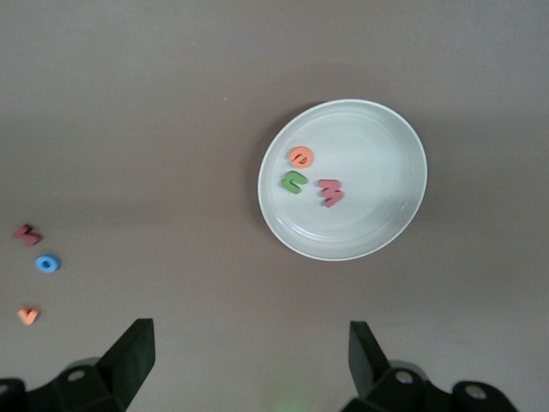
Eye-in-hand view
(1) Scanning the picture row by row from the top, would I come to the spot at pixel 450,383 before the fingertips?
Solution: no
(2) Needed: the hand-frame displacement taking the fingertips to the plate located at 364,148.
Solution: 11.6 cm right, 10.2 cm up, 23.7 cm forward
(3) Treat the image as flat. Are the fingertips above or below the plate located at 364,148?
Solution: below
